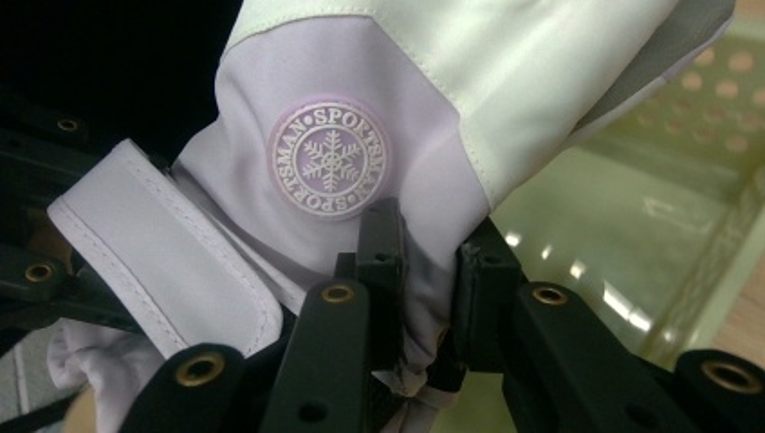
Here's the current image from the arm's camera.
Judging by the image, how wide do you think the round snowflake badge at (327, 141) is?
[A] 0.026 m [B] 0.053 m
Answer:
A
